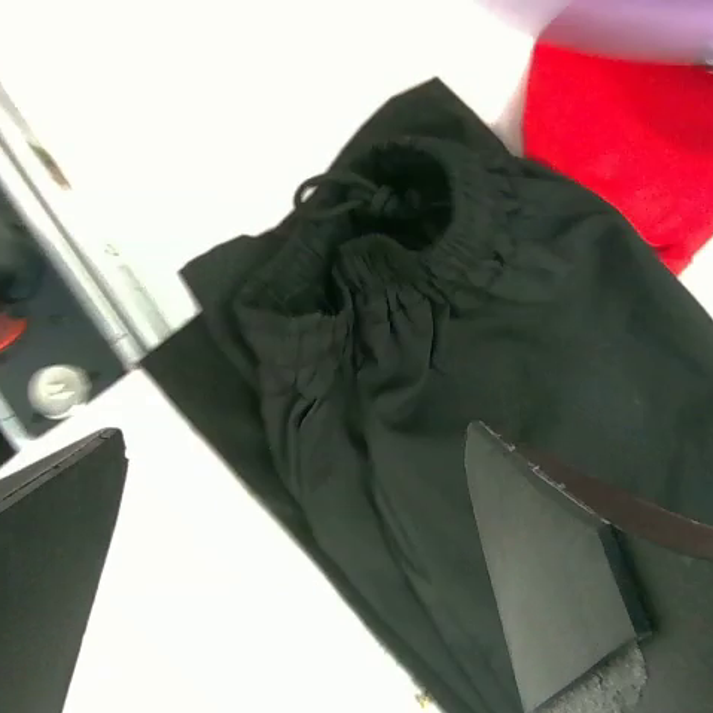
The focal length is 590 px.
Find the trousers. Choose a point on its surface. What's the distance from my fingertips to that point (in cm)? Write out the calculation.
Where the fingertips would meet: pixel (295, 437), depth: about 14.9 cm
Trousers: pixel (450, 286), depth: about 30.3 cm
Forward = object depth - fingertip depth = 30.3 - 14.9 = 15.4 cm
Right of the fingertips: about 7.5 cm
Down from the fingertips: about -5.8 cm
Total distance = sqrt(forward^2 + right^2 + down^2) = sqrt(15.4^2 + 7.5^2 + (-5.8)^2) = 18.1 cm
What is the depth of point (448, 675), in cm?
30.8
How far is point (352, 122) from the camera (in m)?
0.327
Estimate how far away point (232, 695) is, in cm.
32.2
